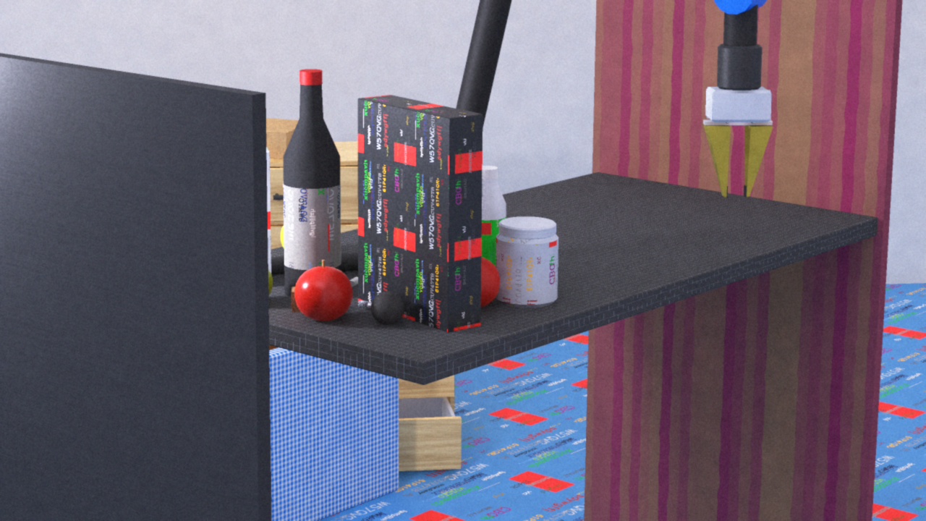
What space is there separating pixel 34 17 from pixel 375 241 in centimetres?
341.9

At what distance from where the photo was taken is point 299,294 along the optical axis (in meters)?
2.60

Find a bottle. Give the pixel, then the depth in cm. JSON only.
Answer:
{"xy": [311, 188], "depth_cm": 269.5}

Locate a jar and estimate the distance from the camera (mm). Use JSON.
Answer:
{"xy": [527, 262], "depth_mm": 2675}

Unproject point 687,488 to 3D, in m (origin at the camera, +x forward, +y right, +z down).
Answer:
(3.604, 0.395, 0.400)

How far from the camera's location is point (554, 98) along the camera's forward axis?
6105 millimetres

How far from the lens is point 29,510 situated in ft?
8.30

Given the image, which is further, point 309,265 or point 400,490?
point 400,490

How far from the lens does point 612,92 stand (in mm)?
3560

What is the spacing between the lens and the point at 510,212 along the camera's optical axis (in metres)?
3.28

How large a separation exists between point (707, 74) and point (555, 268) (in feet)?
2.76

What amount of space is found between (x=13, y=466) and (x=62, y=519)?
0.340 feet

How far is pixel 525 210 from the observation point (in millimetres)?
3288

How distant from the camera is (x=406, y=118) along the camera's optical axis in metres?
2.58

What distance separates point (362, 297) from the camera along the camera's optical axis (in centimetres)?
271.0

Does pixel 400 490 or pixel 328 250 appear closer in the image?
pixel 328 250

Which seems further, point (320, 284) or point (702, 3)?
point (702, 3)

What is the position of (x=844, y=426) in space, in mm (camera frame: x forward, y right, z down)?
(3372, 628, 273)

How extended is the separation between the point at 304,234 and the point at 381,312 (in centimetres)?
19.1
